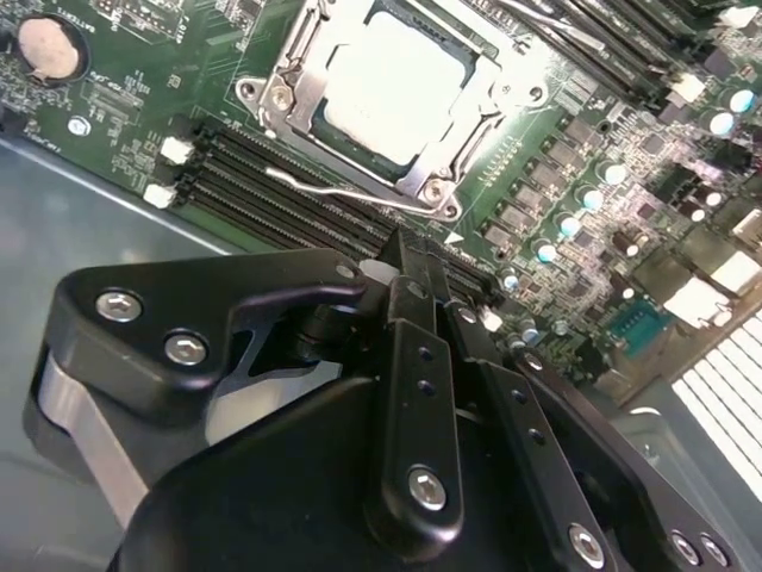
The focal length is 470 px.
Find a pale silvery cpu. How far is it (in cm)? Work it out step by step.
Position in the image: (387, 84)
Opposite edges: (338, 53), (447, 126)
Size in the image = √((447 − 338)² + (126 − 53)²) = 131 px
Real size ≈ 4.7 cm
Distance from the camera = focal length × real size / size in the image = 470 × 4.7 / 131 = 16.9 cm
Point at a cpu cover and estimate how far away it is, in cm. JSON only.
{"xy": [442, 181], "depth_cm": 19.1}
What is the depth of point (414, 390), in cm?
8.1
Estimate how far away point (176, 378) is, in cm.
6.5
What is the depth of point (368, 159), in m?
0.19
